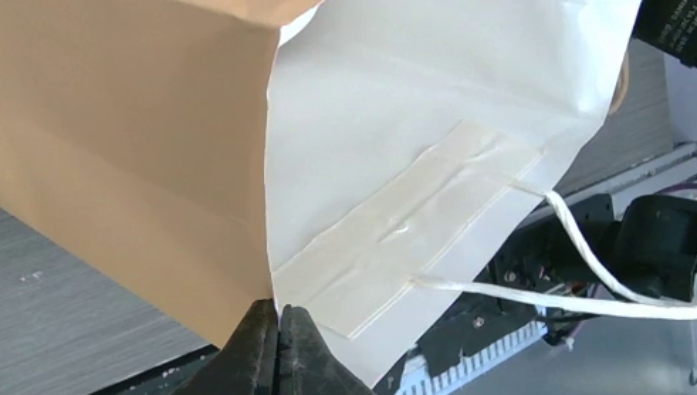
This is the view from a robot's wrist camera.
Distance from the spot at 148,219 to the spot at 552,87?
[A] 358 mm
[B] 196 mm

B

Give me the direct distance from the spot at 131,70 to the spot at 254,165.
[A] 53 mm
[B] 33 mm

B

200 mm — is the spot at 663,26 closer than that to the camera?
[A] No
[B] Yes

A

